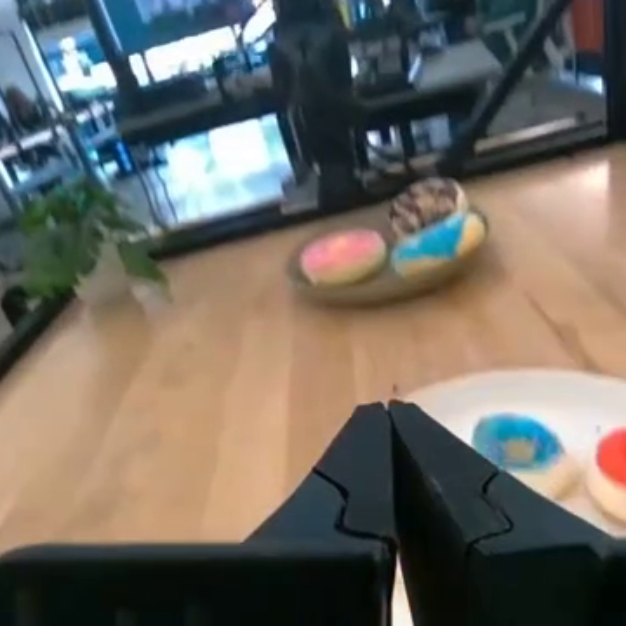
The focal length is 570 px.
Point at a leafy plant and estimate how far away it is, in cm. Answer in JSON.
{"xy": [77, 219], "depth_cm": 61.4}
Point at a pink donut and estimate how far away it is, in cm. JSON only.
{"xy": [345, 254], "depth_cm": 50.7}
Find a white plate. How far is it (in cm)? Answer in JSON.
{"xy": [585, 406], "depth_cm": 29.9}
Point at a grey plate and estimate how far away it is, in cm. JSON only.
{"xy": [386, 287], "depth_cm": 46.5}
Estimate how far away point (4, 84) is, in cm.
370.0
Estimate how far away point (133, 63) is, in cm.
104.6
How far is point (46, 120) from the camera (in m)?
3.844
